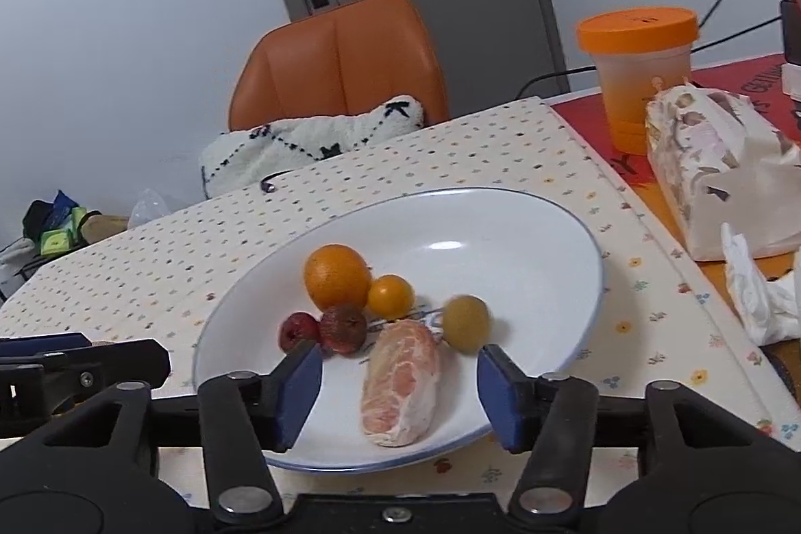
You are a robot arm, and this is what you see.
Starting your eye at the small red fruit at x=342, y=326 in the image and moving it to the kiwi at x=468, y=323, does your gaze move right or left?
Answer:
Right.
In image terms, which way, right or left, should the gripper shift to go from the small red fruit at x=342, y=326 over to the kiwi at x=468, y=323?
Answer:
Right.
